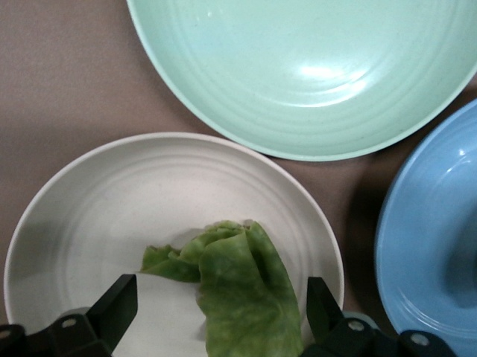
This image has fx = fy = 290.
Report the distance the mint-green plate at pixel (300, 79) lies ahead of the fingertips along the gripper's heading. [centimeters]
1.6cm.

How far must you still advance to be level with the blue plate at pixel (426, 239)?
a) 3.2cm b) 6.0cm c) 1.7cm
a)

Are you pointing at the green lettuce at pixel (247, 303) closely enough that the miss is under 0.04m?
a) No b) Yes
b)

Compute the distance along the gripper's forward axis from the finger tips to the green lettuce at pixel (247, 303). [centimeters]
0.9cm.

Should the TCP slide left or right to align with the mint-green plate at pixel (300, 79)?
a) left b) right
b)

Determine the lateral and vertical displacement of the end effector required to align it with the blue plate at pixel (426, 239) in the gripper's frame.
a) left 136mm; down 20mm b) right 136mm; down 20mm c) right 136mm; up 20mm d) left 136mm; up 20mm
c)

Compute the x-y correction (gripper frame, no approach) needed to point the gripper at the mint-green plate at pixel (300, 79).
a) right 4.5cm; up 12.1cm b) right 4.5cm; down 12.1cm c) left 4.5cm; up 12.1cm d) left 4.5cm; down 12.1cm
a)

